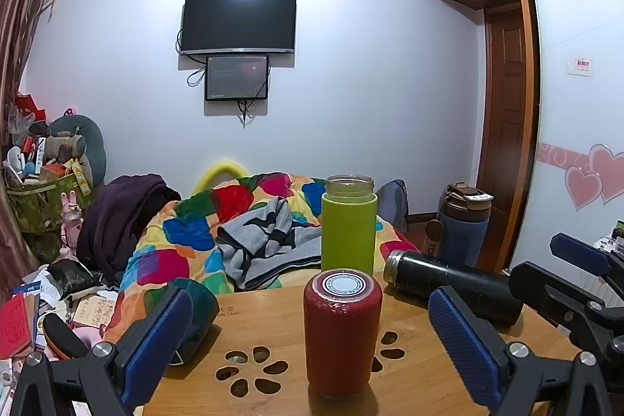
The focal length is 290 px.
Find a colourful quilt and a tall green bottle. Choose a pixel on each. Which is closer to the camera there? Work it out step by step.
Colourful quilt: pixel (177, 245), depth ≈ 75.6 cm
Tall green bottle: pixel (348, 201), depth ≈ 29.9 cm
Depths: 29.9 < 75.6
Closer to the camera: tall green bottle
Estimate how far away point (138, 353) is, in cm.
6.7
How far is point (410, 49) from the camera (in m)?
1.936
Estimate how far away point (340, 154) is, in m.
2.083
